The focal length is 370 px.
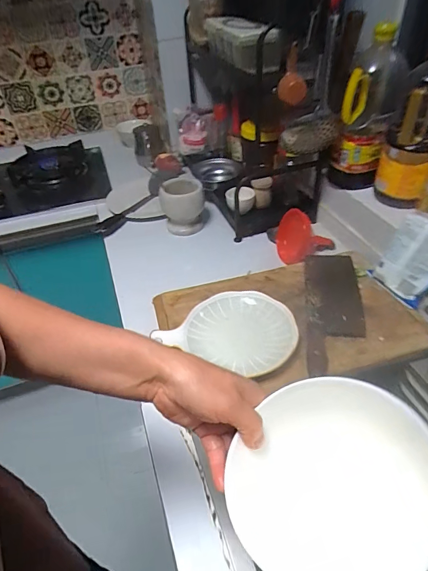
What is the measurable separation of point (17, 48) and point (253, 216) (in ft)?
3.480

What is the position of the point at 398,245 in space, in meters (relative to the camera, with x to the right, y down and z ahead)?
(0.338, -0.073, 0.679)

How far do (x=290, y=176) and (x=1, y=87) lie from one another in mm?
1108

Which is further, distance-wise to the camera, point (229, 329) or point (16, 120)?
point (16, 120)

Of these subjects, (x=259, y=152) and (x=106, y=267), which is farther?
(x=106, y=267)

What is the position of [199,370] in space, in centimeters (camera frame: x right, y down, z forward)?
(-1.2, 6.9, 29.8)

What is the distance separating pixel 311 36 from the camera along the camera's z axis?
2.167ft

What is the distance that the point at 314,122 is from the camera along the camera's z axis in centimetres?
71.2

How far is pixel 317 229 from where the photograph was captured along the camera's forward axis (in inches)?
36.34

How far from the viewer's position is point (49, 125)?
1.451m

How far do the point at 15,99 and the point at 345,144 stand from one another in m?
1.205

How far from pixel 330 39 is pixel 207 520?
0.796 m

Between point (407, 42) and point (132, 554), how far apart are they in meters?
1.622

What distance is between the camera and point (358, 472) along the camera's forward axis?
0.263 m

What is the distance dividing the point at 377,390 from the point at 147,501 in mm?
1255

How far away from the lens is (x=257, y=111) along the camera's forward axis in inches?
32.61

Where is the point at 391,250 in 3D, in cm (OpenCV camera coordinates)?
(33.1, -6.5, 69.1)

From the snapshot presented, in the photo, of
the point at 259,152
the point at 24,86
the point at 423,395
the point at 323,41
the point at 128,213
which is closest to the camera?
the point at 423,395

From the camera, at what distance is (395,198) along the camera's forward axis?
75.1 cm

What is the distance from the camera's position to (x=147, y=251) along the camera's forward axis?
100.7 cm

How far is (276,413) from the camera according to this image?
1.037ft

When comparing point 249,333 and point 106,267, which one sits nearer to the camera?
point 249,333

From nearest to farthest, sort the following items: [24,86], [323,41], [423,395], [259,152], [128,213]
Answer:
[423,395] → [323,41] → [259,152] → [128,213] → [24,86]
